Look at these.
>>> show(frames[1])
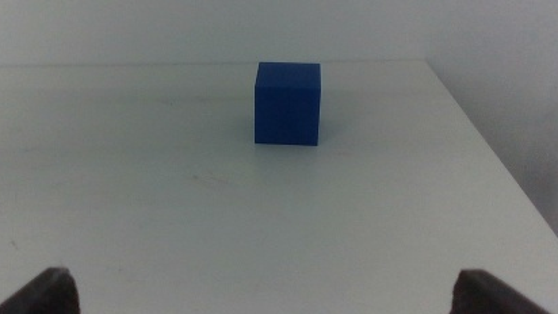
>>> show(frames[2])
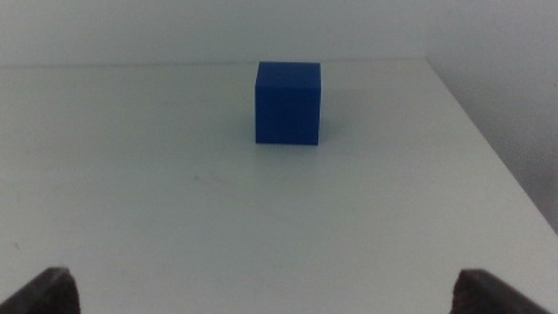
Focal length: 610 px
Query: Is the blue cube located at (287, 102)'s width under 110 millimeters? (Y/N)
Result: Y
